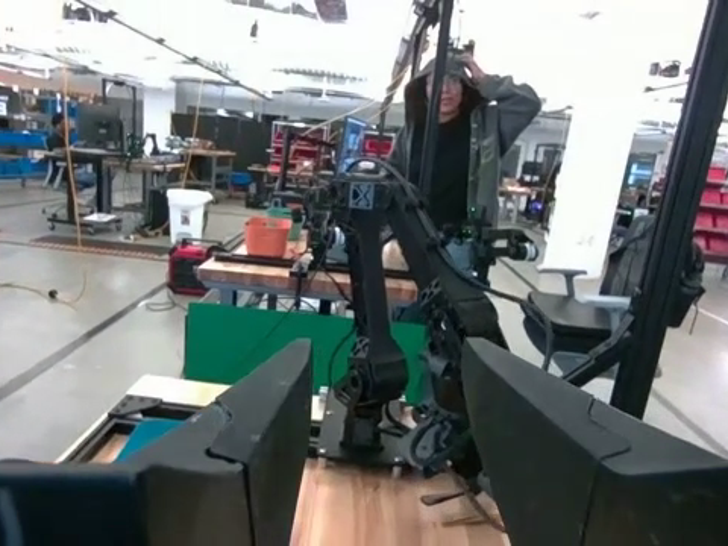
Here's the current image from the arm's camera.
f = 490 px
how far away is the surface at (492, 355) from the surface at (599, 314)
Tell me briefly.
Around 250 cm.
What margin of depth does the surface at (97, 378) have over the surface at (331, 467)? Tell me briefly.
Roughly 193 cm farther from the camera.
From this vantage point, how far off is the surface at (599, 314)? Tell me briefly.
Maybe 234 cm.
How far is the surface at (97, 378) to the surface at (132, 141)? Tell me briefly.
347 cm or so.
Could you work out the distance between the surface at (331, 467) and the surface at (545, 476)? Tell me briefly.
~68 cm
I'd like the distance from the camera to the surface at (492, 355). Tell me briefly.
10 cm, roughly.
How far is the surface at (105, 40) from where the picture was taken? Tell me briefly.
Close to 494 cm.
